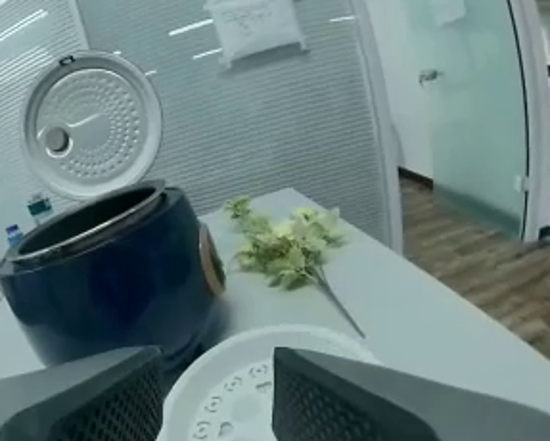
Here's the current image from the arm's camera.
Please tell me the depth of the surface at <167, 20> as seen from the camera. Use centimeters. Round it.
The surface at <167, 20> sits about 94 cm away.
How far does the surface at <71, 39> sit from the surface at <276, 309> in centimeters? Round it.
Just about 130 cm.
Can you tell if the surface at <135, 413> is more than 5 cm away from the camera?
yep
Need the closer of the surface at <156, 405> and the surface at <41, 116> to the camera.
The surface at <156, 405> sits closer.
